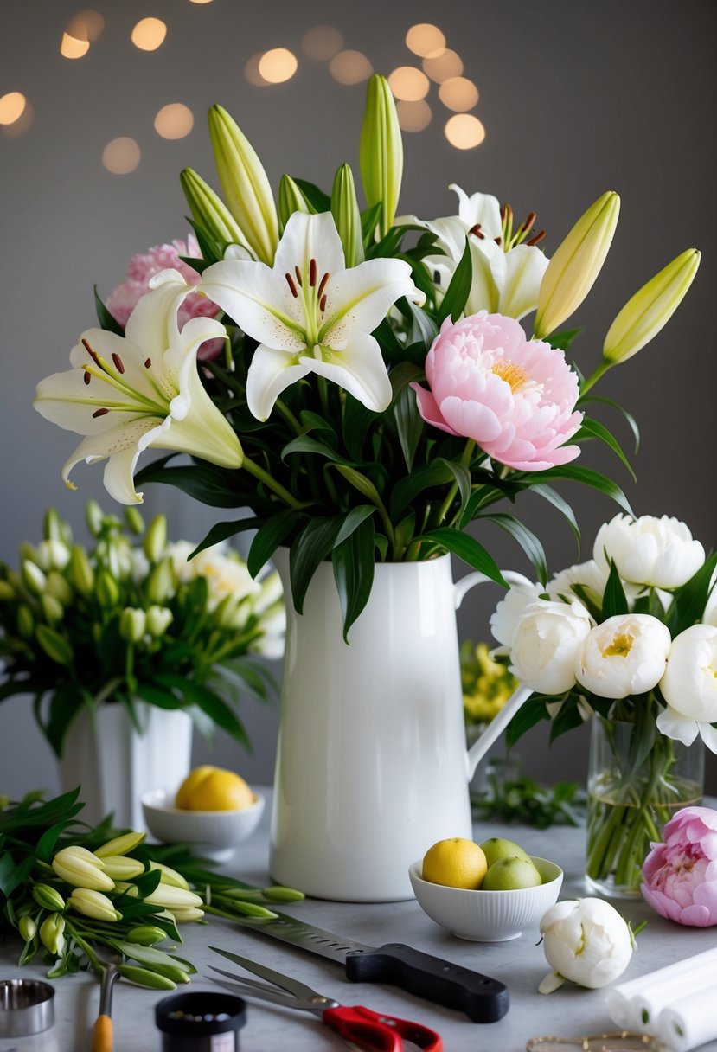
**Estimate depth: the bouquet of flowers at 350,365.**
1.3 metres

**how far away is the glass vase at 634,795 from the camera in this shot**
1.4 metres

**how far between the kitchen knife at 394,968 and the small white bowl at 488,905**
0.1 metres

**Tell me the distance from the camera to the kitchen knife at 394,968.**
1.2 metres

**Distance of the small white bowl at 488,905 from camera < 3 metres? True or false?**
True

